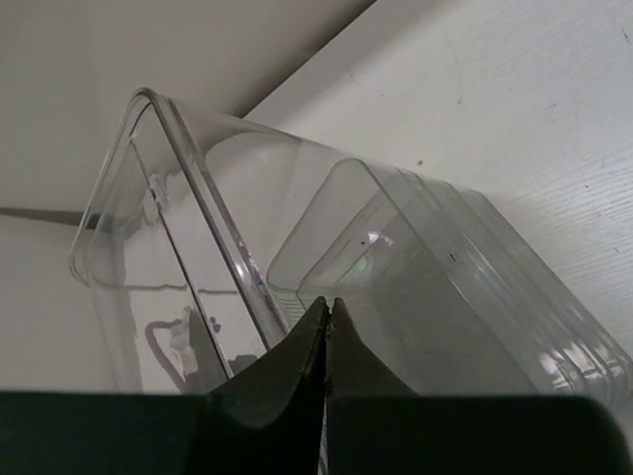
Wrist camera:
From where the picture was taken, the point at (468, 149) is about 0.492 m away.
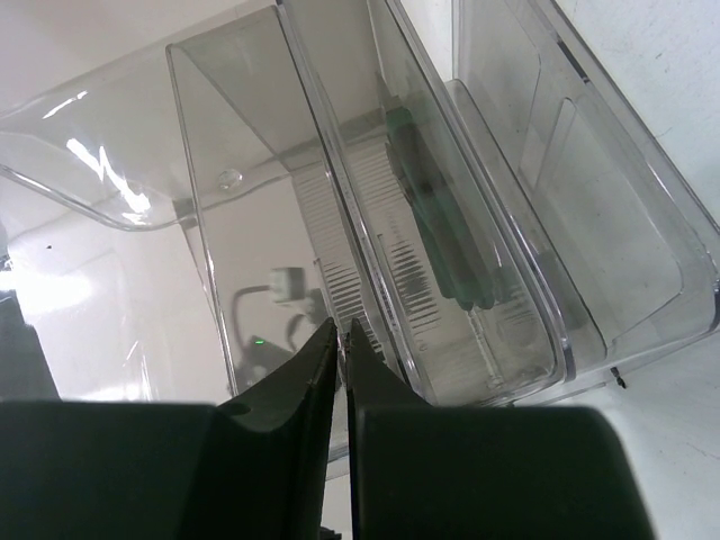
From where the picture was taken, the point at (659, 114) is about 0.146 m away.
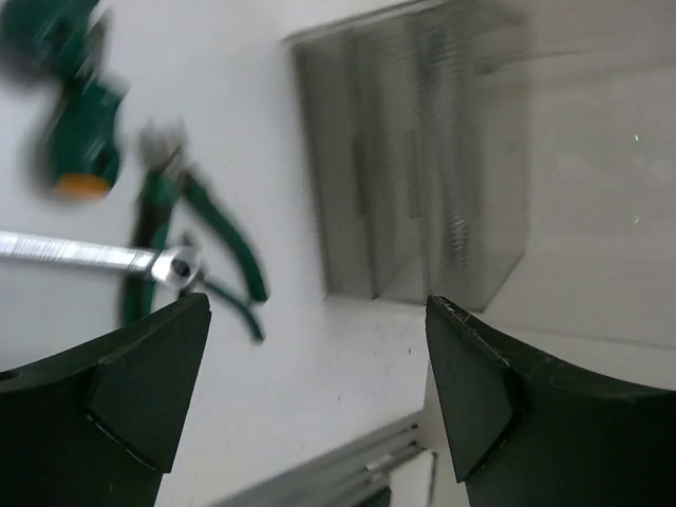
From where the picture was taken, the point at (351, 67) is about 0.338 m away.
